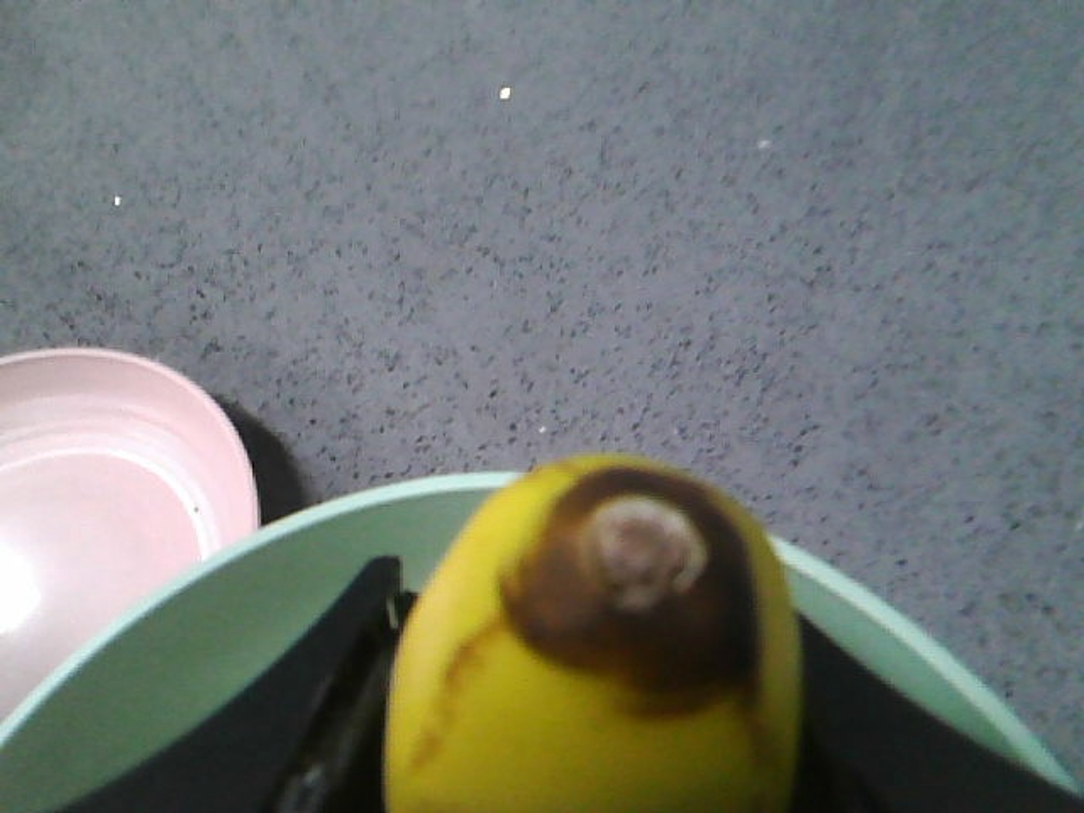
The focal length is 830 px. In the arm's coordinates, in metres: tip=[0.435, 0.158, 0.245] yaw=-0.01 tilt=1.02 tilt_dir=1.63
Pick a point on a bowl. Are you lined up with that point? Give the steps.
Bowl: pixel (190, 647)
Where the gripper would land if lowered straight down: (558, 616)
Offset right in the image ≈ -0.078 m
Offset up in the image ≈ 0.015 m (measured in the arm's xy plane; from this camera angle, the point appears below the landing spot)
Image right, in the arm's axes = (cos(yaw), sin(yaw)) = (cos(-0.01), sin(-0.01)) = (1.000, -0.010)
Image up, in the arm's axes = (-sin(yaw), cos(yaw)) = (0.010, 1.000)
Move = offset right × image right + offset up × image up = -0.078 × (1.000, -0.010) + 0.015 × (0.010, 1.000) = (-0.078, 0.016) m
Target = tip + move = (0.435, 0.158) + (-0.078, 0.016) = (0.357, 0.174) m
Length of the move = √((-0.078)² + 0.016²) = 0.080 m
Lined up (within 0.02 m)? 0.080 ≥ 0.02, so no
